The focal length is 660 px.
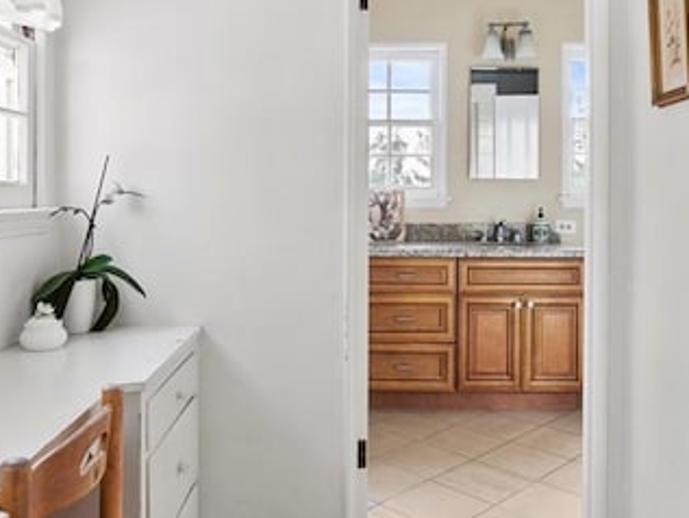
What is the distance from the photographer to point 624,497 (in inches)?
85.9

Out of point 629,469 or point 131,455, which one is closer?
point 131,455

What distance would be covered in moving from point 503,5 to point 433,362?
2288 mm

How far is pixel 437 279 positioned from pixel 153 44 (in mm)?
2138

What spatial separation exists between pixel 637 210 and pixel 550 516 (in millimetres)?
1293

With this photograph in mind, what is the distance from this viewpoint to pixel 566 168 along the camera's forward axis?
4201mm

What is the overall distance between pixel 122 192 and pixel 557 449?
7.90 feet

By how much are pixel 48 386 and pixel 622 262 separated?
1.71m

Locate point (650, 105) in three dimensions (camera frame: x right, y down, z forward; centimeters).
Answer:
(91, -46, 195)

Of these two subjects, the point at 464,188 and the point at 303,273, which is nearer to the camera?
the point at 303,273

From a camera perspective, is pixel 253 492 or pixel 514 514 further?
pixel 514 514

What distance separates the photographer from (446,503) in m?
2.74

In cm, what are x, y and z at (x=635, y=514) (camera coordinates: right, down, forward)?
(90, 78, 211)

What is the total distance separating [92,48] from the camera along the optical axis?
2.09 meters

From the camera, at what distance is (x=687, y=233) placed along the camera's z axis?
175 centimetres

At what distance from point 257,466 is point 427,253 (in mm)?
1820

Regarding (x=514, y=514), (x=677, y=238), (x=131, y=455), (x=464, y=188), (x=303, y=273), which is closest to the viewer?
(x=131, y=455)

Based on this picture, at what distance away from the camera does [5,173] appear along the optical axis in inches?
75.5

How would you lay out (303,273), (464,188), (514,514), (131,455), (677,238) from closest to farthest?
(131,455)
(677,238)
(303,273)
(514,514)
(464,188)

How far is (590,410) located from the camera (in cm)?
219

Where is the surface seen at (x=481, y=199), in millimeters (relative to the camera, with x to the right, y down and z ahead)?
(882, -394, 4266)

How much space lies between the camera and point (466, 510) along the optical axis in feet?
8.82

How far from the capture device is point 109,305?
2.07 m
